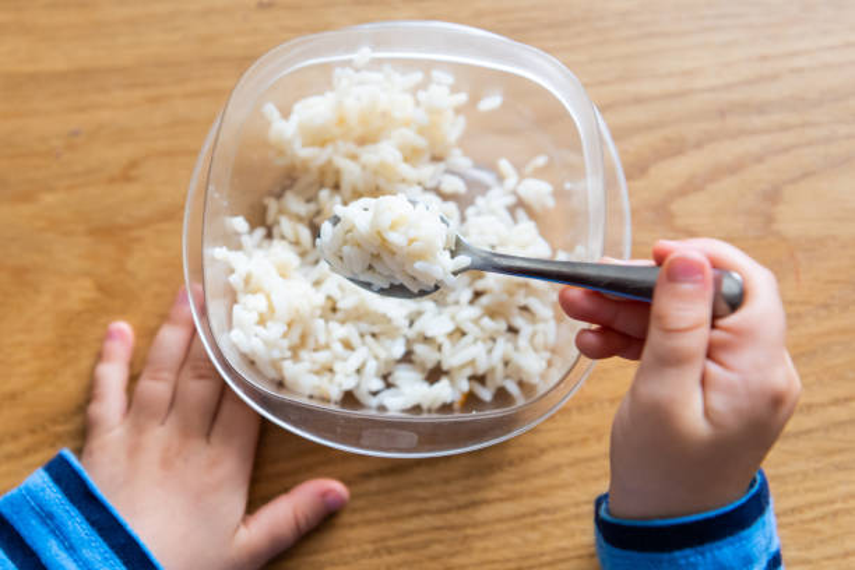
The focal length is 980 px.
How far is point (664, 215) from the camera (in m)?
0.36
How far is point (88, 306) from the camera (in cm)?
36.2
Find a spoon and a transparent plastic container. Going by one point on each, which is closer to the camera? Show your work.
Spoon: at (572, 274), depth ≈ 27.7 cm
Transparent plastic container: at (485, 139), depth ≈ 37.6 cm
Depths: 27.7 < 37.6
Closer: spoon
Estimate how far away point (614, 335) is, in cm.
31.2
